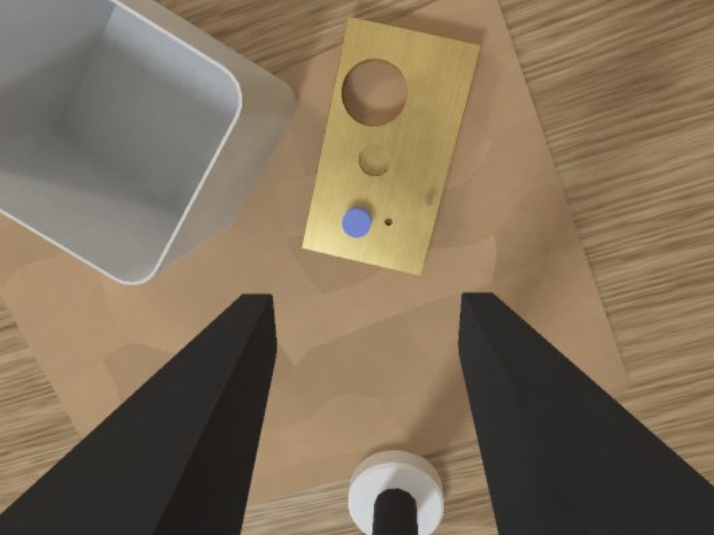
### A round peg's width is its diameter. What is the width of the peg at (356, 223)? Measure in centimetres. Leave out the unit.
2.4

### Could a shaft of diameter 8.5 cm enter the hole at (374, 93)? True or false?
false

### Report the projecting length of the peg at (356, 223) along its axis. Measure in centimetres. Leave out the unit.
1.0

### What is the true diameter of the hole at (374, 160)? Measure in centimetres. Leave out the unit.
2.6

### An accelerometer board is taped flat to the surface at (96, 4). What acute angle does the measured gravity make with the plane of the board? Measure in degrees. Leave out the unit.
0

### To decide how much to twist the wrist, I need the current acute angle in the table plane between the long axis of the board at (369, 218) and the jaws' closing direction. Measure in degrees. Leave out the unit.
77

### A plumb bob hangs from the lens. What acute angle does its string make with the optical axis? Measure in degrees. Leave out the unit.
18

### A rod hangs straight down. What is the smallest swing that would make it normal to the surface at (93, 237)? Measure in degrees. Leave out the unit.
90

